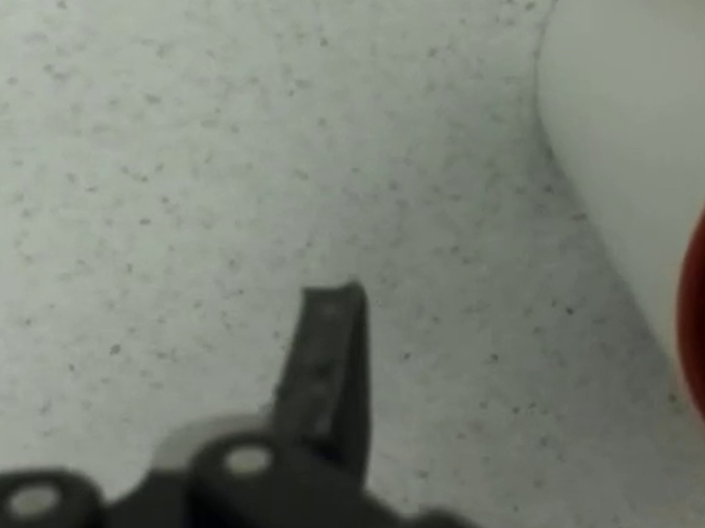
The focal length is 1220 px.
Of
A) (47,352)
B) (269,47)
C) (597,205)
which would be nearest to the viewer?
(597,205)

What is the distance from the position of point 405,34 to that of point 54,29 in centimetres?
7.1

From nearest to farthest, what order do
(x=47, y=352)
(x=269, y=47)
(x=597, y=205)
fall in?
(x=597, y=205)
(x=269, y=47)
(x=47, y=352)

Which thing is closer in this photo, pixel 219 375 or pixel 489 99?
pixel 489 99

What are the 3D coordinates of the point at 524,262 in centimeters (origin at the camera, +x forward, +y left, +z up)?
(28.3, -4.0, 0.0)

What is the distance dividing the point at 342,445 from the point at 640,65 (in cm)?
10.2

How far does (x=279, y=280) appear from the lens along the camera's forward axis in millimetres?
280

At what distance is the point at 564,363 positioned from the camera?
0.298 metres

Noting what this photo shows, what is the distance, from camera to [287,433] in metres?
0.126

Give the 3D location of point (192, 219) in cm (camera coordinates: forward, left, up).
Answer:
(27.1, 3.5, 1.0)

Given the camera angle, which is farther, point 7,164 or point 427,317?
point 427,317

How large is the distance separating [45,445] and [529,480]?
11.9cm

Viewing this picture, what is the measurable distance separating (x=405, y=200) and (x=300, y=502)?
16.5 centimetres

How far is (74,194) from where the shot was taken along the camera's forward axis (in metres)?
0.266

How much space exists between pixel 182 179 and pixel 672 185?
120 millimetres

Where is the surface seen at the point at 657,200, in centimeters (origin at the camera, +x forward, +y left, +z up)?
(18.6, -4.7, 1.0)

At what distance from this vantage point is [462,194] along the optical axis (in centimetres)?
27.3

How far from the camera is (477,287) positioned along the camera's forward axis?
285 mm

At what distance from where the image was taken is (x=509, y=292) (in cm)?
28.6

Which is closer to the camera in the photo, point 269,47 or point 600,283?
point 269,47

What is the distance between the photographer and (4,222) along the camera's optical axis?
0.268 meters

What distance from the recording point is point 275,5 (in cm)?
24.9
